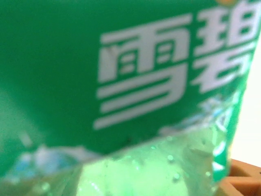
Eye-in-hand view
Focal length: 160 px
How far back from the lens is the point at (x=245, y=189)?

It's about 6.0 centimeters away.

